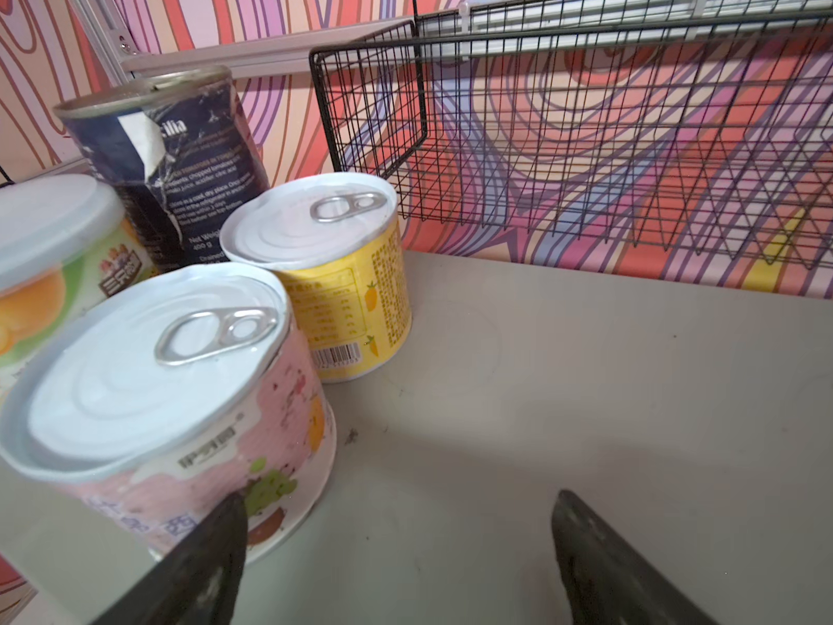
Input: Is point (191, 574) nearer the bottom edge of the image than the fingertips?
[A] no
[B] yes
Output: B
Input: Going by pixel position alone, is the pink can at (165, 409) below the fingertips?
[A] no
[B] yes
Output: A
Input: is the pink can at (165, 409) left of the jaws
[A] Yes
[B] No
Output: A
